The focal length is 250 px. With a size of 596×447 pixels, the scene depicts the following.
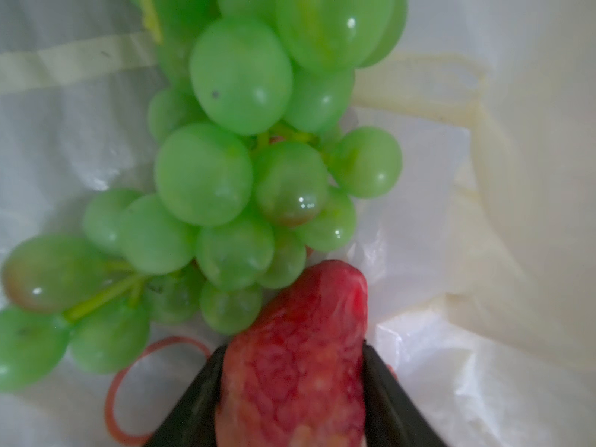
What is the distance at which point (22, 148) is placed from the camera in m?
0.062

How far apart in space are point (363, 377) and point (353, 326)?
0.016 metres

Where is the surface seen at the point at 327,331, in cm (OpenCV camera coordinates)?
(0.9, 3.1, 7.8)

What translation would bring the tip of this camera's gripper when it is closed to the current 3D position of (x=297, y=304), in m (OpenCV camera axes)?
(0.004, -0.023, -0.013)

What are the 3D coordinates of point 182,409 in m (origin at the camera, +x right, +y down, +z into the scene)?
(-0.029, 0.044, 0.063)

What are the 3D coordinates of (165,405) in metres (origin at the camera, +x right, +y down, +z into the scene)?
(-0.047, 0.060, 0.089)

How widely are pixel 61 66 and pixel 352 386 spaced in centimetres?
11.6

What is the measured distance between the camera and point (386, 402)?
0.070 metres

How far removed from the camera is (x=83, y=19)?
0.212 ft

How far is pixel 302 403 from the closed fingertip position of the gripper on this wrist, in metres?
0.029

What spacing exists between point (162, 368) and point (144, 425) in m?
0.018

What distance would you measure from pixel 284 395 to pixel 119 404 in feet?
0.189

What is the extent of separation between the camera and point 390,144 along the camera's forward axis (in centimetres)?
6.9

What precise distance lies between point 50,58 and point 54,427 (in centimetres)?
9.7

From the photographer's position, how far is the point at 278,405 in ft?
0.217

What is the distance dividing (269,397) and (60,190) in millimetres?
78

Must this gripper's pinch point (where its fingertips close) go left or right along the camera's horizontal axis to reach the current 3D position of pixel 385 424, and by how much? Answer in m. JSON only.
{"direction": "right", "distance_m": 0.028}

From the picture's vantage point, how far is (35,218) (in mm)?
65

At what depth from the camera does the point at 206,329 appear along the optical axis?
0.093 meters

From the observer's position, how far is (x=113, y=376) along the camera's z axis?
0.260 feet

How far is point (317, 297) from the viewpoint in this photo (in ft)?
0.277
